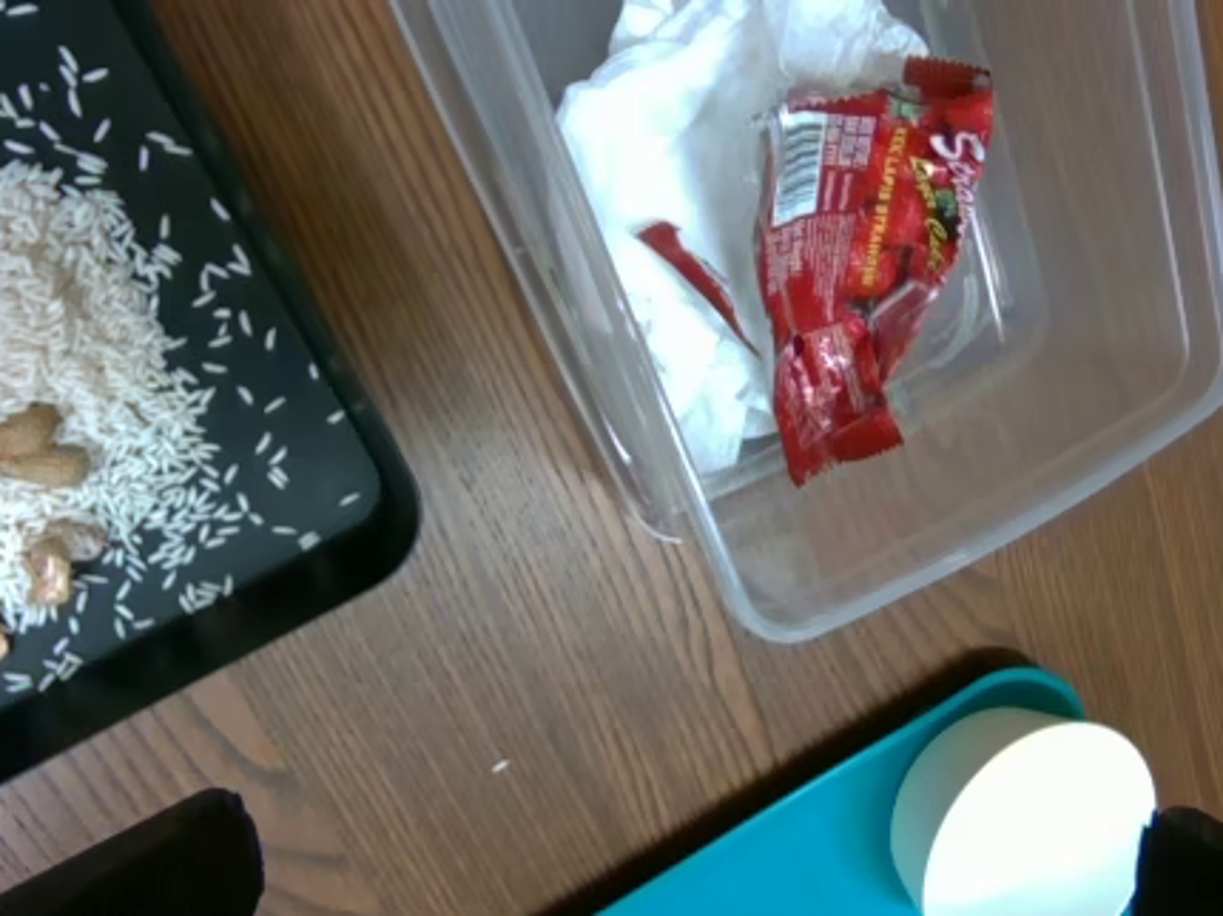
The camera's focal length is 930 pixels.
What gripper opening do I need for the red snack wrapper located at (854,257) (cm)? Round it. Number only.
6
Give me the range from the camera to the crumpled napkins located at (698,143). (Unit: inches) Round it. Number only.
11
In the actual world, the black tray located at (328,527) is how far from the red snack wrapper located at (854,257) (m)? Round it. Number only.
0.19
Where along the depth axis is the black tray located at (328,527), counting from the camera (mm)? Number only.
299
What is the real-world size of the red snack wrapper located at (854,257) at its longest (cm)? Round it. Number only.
11
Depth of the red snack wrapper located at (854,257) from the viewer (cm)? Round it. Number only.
28
